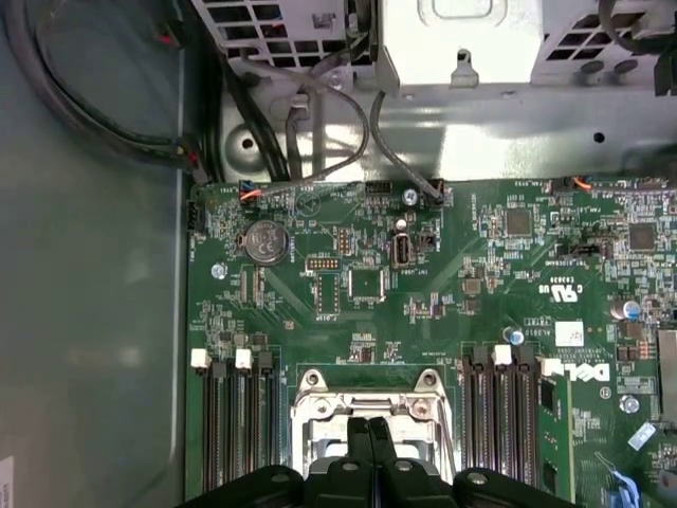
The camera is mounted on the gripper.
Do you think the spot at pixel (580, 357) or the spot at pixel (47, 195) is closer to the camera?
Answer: I'd say the spot at pixel (47, 195).
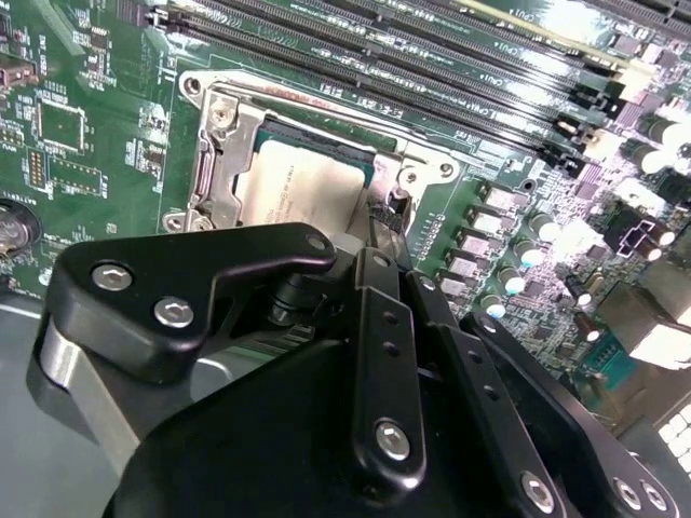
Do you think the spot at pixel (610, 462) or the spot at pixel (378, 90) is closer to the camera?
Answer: I'd say the spot at pixel (610, 462).
